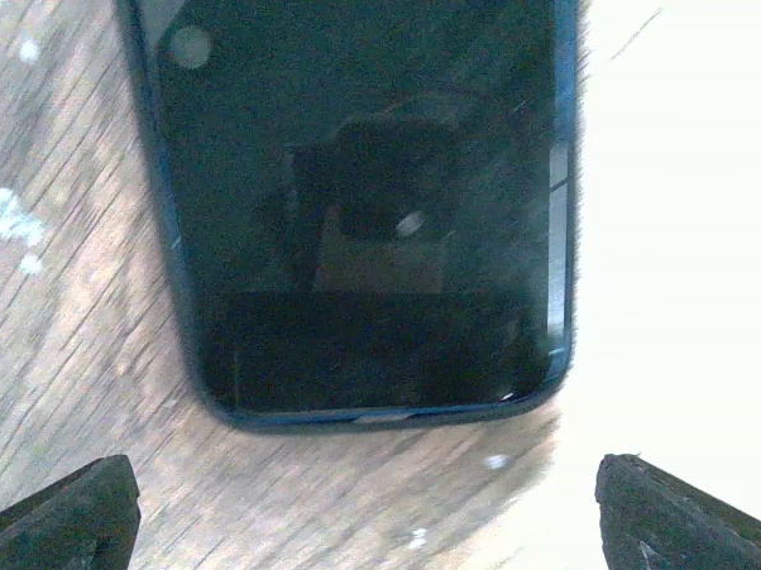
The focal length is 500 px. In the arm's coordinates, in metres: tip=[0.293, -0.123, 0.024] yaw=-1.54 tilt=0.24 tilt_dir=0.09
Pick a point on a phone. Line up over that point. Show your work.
Phone: at (363, 158)
Spot straight below the gripper: (365, 450)
Offset right in the picture ≈ 0.001 m
Offset up in the picture ≈ 0.062 m
Picture right, in the arm's axes = (cos(yaw), sin(yaw)) = (cos(-1.54), sin(-1.54)) = (0.031, -1.000)
Picture up, in the arm's axes = (-sin(yaw), cos(yaw)) = (1.000, 0.031)
Move = offset right × picture right + offset up × picture up = 0.001 × (0.031, -1.000) + 0.062 × (1.000, 0.031) = (0.062, 0.001) m
New position = tip + move = (0.293, -0.123) + (0.062, 0.001) = (0.355, -0.122) m
Length of the move = √(0.062² + 0.001²) = 0.062 m
Lined up before the move (within 0.02 m)? 0.062 ≥ 0.02, so no
